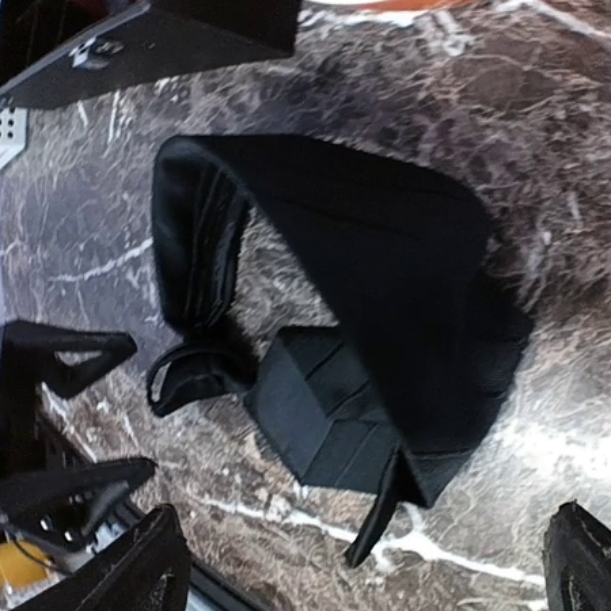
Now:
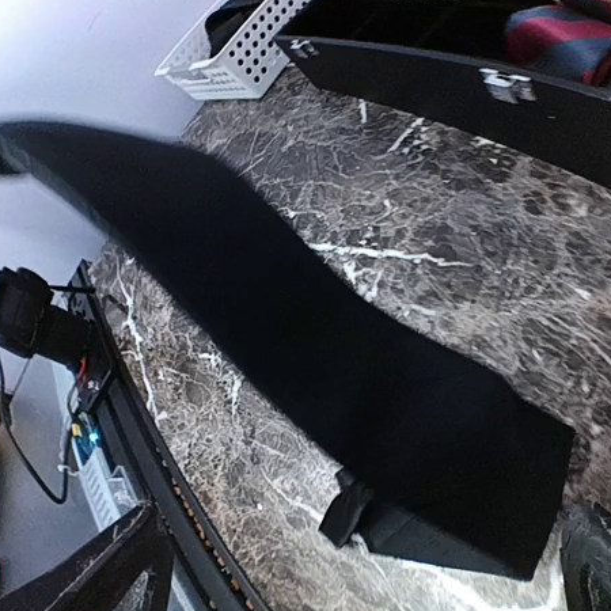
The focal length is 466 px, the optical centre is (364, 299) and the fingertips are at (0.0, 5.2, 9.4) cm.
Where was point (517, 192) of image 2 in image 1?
[201, 118]
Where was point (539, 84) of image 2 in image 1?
[105, 36]
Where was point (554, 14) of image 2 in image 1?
out of view
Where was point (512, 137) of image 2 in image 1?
[169, 70]
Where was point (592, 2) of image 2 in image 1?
out of view
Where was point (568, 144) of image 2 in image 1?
[198, 50]
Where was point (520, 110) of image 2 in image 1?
[132, 58]
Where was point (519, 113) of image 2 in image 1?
[136, 59]
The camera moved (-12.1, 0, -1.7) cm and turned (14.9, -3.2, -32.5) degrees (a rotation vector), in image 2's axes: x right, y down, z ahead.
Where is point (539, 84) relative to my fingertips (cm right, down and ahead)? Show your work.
Same point in image 1: (105, 36)
Lens distortion: too large to triangulate
Depth by eye: about 20.1 cm
Right of the camera: about 8.6 cm
Down from the camera: about -10.5 cm
Offset = (right, down, depth) - fingertips = (8.6, -10.5, 20.1) - (0.0, 5.2, 9.4) = (8.6, -15.7, 10.7) cm
Between the fingers? no
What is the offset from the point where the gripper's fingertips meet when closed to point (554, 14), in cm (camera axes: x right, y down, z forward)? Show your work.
Same point in image 1: out of view, so can't triangulate
Depth by eye: about 20.1 cm
Right of the camera: about 10.1 cm
Down from the camera: about -15.1 cm
Offset = (right, down, depth) - fingertips = (10.1, -15.1, 20.1) - (0.0, 5.2, 9.4) = (10.1, -20.3, 10.7) cm
Between the fingers? no
